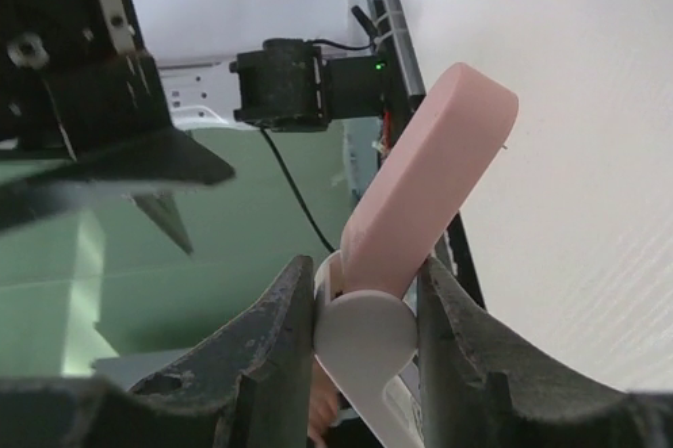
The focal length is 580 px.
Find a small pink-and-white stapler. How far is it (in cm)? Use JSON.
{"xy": [451, 141], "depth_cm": 12.6}
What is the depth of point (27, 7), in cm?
25.2
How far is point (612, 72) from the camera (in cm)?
21.2
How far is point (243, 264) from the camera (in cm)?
201.6
